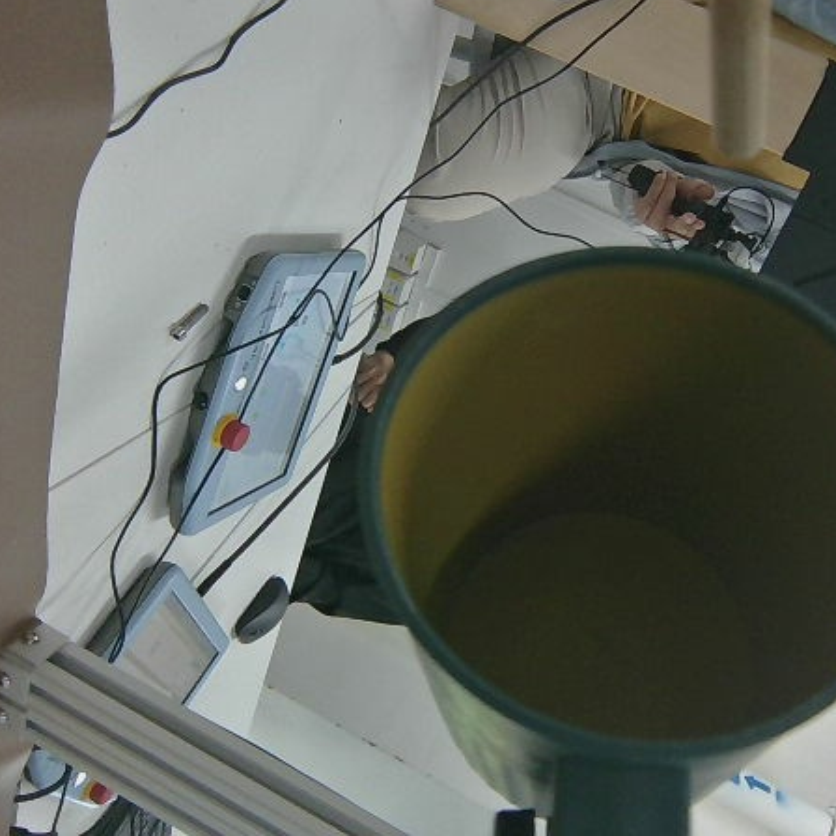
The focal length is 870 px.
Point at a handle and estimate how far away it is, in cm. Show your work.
Position in the image: (601, 797)
Edges: (555, 796), (689, 796)
Size in pixels = 689 − 555 = 134 px
Real size ≈ 1.6 cm
Depth = focal length × real size ÷ size in pixels = 870 × 1.6 ÷ 134 = 10.4 cm
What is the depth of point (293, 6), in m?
0.671
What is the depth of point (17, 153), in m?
0.345
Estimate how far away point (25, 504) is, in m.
0.454
